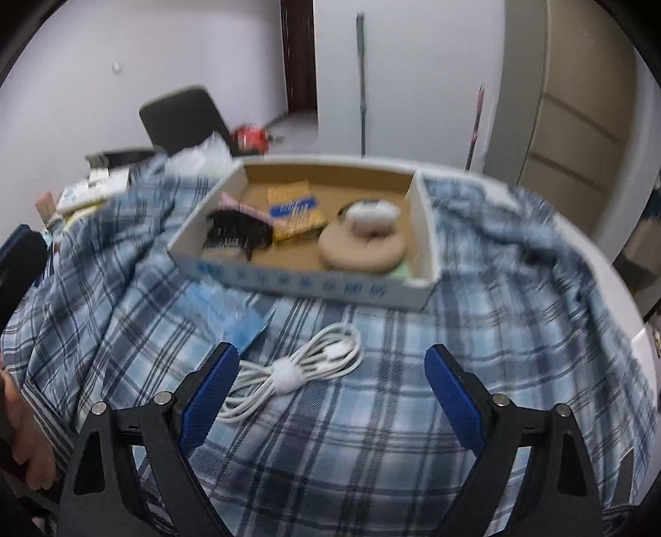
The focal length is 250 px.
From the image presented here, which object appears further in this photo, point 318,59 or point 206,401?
point 318,59

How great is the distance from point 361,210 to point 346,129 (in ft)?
4.114

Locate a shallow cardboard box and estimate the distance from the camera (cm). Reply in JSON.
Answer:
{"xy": [306, 285], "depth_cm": 20.4}

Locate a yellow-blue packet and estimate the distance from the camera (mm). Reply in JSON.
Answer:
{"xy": [293, 211], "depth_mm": 272}

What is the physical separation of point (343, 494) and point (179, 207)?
1.147 ft

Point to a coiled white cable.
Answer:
[298,368]

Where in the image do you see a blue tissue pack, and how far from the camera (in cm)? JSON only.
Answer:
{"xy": [223, 310], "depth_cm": 18.0}

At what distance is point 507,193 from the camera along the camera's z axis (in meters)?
0.368

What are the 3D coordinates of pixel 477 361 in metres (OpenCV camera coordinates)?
(0.120, 0.069, 0.172)

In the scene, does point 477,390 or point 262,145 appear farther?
point 262,145

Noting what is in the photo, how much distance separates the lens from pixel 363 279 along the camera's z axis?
18.6cm

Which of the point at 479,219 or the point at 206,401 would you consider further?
the point at 479,219

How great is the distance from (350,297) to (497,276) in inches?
6.23

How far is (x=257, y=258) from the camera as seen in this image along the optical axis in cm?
25.2

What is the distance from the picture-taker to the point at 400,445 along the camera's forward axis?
0.447 feet

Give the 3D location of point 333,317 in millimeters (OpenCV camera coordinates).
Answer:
(3, 34, 207)

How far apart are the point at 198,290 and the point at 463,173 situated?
471 millimetres

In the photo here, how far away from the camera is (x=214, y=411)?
0.077 m

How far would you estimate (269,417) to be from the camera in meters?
0.151

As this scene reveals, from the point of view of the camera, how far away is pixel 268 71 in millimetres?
2599

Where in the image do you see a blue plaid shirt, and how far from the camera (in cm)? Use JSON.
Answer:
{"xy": [496, 331], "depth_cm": 18.5}

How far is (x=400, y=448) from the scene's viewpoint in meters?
0.135
